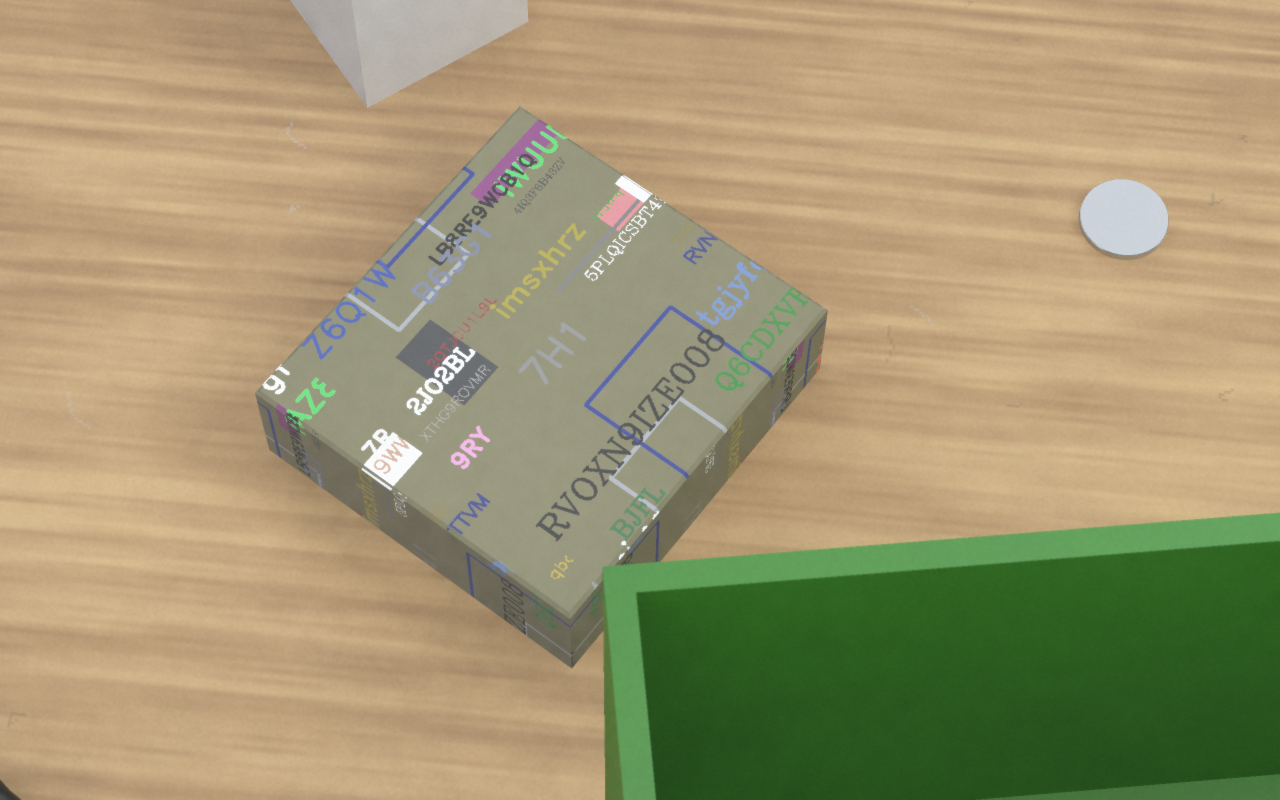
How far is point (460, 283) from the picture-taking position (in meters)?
0.568

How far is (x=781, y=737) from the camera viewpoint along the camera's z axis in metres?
0.504

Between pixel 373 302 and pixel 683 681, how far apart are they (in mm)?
128

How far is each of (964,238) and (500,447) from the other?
0.118 metres

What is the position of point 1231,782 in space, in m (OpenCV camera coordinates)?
(0.114, 0.073, 0.548)

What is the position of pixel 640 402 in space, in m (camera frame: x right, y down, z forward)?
(0.000, 0.000, 0.557)

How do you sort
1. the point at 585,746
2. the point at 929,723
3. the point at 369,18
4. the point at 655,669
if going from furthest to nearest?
the point at 369,18 > the point at 585,746 > the point at 929,723 > the point at 655,669

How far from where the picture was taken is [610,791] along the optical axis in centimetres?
49.8

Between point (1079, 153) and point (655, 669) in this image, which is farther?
point (1079, 153)

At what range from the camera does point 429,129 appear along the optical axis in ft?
2.022

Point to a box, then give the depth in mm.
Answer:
[542,380], 559 mm

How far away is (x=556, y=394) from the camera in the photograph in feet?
1.828

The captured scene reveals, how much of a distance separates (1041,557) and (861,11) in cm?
21.9

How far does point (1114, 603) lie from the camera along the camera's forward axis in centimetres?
46.1

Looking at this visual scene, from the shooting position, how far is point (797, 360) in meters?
0.570

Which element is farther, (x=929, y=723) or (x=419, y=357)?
(x=419, y=357)

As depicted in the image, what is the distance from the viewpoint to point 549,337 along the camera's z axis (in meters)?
0.563

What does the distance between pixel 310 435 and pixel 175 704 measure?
59 mm
